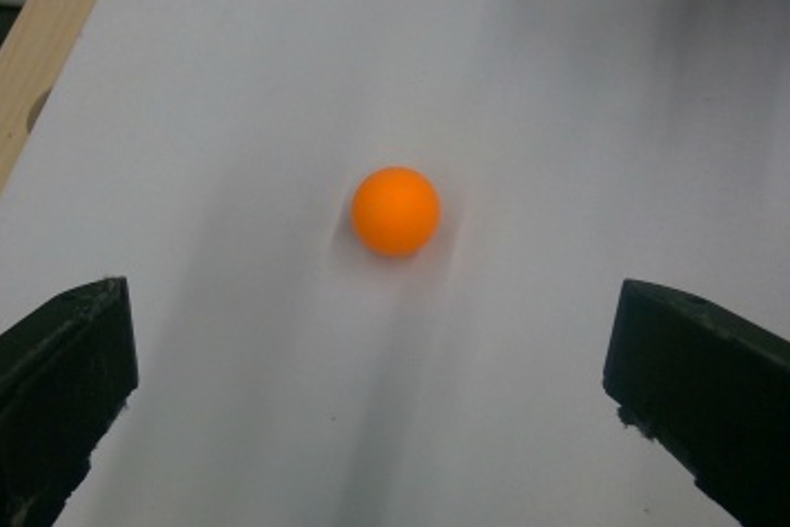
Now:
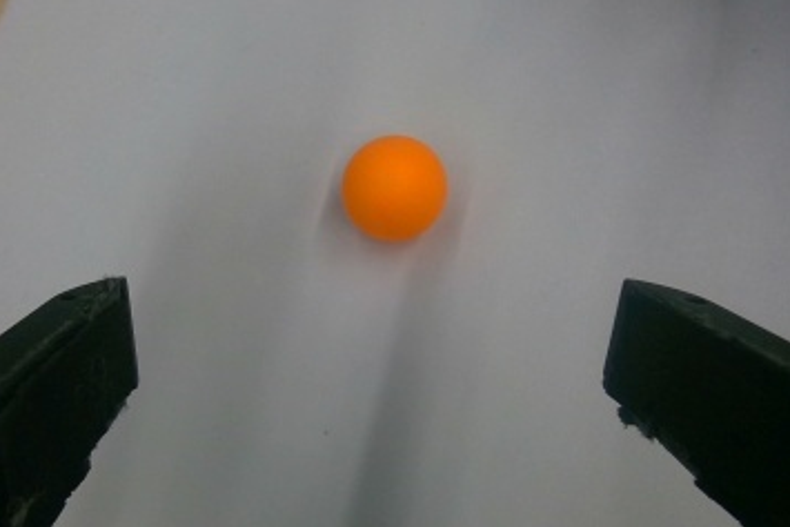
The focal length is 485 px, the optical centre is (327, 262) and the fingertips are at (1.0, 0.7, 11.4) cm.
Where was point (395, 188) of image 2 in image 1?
[396, 210]
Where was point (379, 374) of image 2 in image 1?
[378, 372]
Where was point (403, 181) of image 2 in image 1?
[403, 204]
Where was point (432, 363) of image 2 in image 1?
[426, 362]
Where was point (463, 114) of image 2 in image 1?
[458, 148]
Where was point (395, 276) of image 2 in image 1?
[395, 286]
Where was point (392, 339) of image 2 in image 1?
[391, 340]
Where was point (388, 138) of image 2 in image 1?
[391, 169]
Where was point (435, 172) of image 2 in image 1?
[429, 197]
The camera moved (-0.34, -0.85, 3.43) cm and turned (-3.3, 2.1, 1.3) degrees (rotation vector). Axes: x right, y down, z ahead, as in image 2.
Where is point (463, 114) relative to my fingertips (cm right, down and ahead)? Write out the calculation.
Same point in image 1: (458, 148)
Lens distortion: small
Without the rotation = (458, 148) rotated by (3.3, -2.1, -1.3) degrees = (438, 116)
Disparity in x = 438 - 463 = -25 px
Pixels from centre = 438 - 327 = 111 px
Depth = (focal length · move right - pixels from centre · move ahead) / disparity = (485 · (-0.34) - 111 · 3.43) / (-25) = (-164.9 - 380.73) / (-25) = -545.63 / (-25) = 21.8 cm
Right of the camera = (x - centre x) · depth / focal length = (463 - 327) · 21.8 / 485 = 6.1 cm
Down from the camera = (y - centre y) · depth / focal length = (114 - 262) · 21.8 / 485 = -6.7 cm
Offset = (right, down, depth) - fingertips = (6.1, -6.7, 21.8) - (1.0, 0.7, 11.4) = (5.1, -7.4, 10.4) cm
Between the fingers? no
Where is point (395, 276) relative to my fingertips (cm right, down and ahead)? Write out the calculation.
Same point in image 1: (395, 286)
Lens distortion: small
Without the rotation = (395, 286) rotated by (3.3, -2.1, -1.3) degrees = (377, 257)
Disparity in y = 257 - 276 = -19 px
Pixels from centre = 257 - 262 = -5 px
Depth = (focal length · move down - pixels from centre · move ahead) / disparity = (485 · (-0.85) - (-5) · 3.43) / (-19) = (-412.25 - (-17.15)) / (-19) = -395.1 / (-19) = 20.8 cm
Right of the camera = (x - centre x) · depth / focal length = (395 - 327) · 20.8 / 485 = 2.9 cm
Down from the camera = (y - centre y) · depth / focal length = (276 - 262) · 20.8 / 485 = 0.6 cm
Offset = (right, down, depth) - fingertips = (2.9, 0.6, 20.8) - (1.0, 0.7, 11.4) = (1.9, -0.1, 9.4) cm
Between the fingers? no
